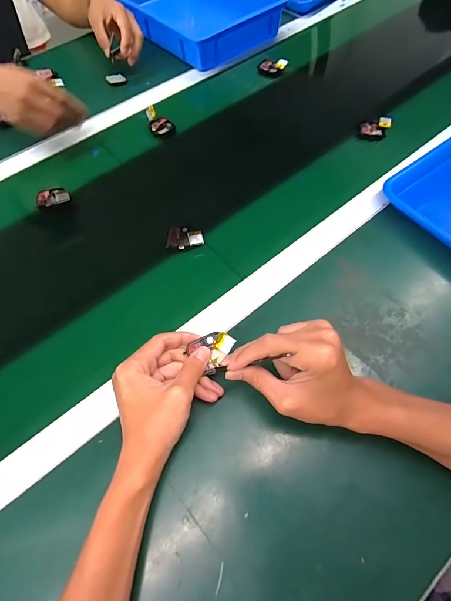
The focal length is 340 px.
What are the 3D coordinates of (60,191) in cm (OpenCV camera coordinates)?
(-25.1, -16.7, 52.5)

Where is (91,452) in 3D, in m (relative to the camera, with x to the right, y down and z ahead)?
(-0.137, 0.156, 0.353)

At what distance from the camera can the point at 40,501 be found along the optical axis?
0.33 m

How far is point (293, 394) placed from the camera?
0.993 ft

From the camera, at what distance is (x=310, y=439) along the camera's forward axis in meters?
0.35

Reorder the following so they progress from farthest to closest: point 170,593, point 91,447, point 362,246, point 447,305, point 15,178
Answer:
point 15,178
point 362,246
point 447,305
point 91,447
point 170,593

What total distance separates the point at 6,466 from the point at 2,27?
0.90 meters

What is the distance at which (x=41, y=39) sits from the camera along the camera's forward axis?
115.1cm

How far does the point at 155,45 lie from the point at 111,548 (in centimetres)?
85.6

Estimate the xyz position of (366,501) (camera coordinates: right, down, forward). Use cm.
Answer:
(13.5, 19.2, 32.8)

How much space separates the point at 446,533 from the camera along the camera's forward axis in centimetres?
30.8

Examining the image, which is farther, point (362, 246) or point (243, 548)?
point (362, 246)

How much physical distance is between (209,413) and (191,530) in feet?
0.34

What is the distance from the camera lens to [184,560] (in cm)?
30.9

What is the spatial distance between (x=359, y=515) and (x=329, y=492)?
32 mm

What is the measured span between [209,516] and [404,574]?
6.86 inches

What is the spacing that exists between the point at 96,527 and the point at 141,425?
0.270 feet

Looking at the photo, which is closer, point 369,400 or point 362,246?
point 369,400

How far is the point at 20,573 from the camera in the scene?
0.31 m

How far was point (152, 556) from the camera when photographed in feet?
1.01

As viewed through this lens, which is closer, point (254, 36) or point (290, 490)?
point (290, 490)

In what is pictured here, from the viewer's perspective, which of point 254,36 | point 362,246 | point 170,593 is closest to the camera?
point 170,593

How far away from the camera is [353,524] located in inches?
12.60
